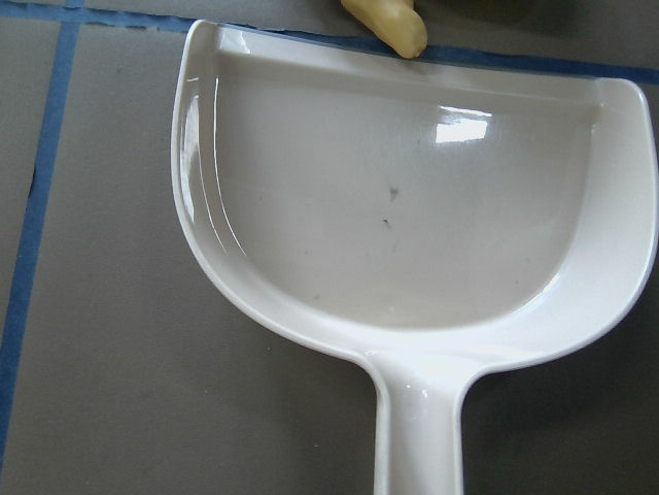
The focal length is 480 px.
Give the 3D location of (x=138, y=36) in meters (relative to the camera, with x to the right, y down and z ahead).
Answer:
(-0.105, -0.117, 0.263)

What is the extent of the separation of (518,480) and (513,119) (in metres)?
0.190

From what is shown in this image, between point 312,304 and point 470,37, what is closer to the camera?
point 312,304

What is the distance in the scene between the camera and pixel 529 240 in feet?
0.841

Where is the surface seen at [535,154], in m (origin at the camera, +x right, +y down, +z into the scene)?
(0.115, -0.054, 0.267)

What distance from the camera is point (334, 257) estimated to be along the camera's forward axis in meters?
0.246

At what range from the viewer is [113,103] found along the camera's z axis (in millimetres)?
255

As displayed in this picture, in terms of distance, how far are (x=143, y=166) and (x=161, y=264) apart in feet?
0.173

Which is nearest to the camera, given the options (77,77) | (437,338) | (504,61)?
(437,338)

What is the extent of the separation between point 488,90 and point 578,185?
73 millimetres

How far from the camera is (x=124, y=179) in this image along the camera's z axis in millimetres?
247

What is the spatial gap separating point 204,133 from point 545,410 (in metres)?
0.225

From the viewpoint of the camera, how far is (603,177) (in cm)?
26.0

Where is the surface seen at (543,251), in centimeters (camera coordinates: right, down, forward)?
(11.4, 0.0, 25.6)

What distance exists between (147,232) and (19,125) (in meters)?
0.090

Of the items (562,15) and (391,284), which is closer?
(391,284)

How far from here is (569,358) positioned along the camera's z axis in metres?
0.247

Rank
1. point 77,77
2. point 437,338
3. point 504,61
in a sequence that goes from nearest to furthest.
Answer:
point 437,338 → point 77,77 → point 504,61

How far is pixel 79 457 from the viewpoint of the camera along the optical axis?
0.223 meters

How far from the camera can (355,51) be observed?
10.67 inches

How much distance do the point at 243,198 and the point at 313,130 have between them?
0.053 meters

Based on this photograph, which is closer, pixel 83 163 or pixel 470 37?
pixel 83 163

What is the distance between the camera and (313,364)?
0.778ft
